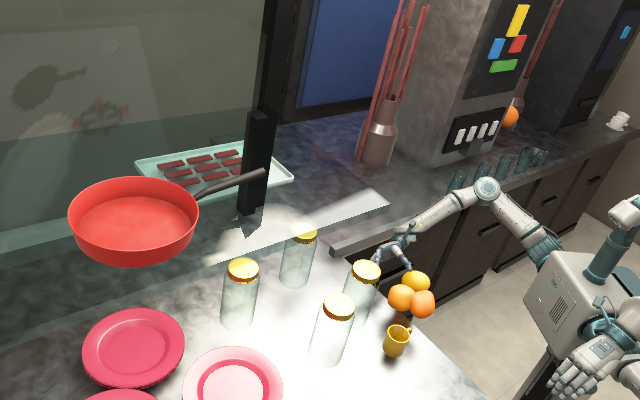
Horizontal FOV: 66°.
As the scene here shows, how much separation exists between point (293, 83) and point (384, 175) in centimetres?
139.3

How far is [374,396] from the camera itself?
1391mm

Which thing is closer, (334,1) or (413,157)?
(413,157)

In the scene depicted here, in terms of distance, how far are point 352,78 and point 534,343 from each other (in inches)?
87.59

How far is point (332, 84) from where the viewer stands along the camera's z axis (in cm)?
369.3

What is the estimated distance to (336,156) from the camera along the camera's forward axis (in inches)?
97.22

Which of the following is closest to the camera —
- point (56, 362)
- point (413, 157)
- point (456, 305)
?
point (56, 362)

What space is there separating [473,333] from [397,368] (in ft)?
5.30

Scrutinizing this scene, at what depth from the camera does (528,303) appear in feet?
5.60

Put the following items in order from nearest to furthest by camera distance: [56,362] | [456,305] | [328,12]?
[56,362] < [456,305] < [328,12]

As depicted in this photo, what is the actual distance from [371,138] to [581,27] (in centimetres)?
164.4

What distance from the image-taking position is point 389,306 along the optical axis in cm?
169.0

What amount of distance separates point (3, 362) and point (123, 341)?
0.939 ft

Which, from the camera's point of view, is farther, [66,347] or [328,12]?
[328,12]

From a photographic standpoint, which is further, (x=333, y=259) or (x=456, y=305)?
(x=456, y=305)

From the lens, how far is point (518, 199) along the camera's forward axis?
2.90 meters

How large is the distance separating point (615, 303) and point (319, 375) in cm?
88.8

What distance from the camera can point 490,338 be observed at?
9.578 ft

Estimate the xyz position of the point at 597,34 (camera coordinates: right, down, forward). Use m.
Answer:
(1.639, -0.978, 2.928)

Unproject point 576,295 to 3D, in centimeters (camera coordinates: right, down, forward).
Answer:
(76.9, 28.6, 148.7)

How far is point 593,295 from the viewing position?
1.46m

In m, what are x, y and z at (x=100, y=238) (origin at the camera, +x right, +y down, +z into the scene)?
(-0.458, 0.080, 1.033)

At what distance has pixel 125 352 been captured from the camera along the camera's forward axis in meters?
1.33
